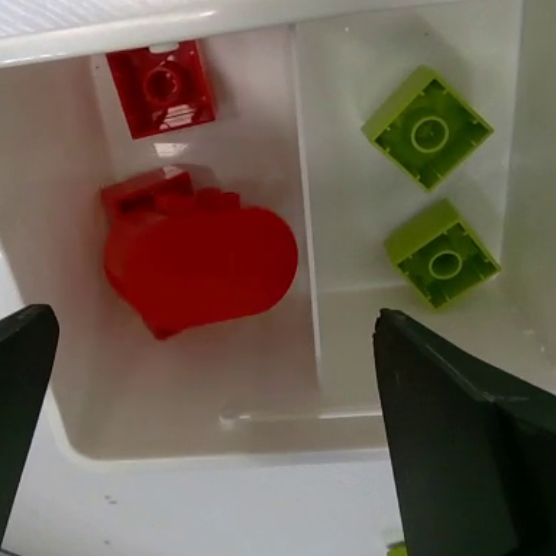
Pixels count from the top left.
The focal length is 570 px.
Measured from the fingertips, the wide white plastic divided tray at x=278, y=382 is 7.6 cm away.
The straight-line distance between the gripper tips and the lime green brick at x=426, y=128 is 12.1 cm.
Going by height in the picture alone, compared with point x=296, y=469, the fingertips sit higher.
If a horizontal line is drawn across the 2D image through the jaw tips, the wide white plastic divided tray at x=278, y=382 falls below it.
